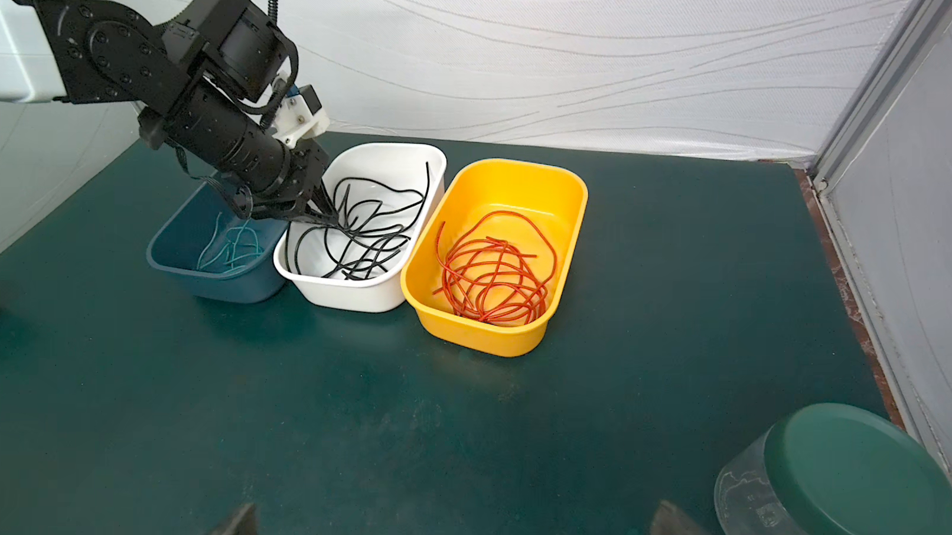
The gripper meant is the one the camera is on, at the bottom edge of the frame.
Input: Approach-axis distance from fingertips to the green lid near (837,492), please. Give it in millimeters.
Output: Approximately 87 millimeters.
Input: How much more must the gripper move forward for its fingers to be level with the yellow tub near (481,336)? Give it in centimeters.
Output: Approximately 26.4 centimeters.
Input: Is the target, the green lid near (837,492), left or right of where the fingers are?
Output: That's right.
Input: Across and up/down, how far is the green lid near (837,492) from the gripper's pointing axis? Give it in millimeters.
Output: It's 212 millimeters right and 99 millimeters down.
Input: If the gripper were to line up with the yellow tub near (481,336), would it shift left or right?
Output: Confirmed: right.
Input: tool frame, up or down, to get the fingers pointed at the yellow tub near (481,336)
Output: It's down.
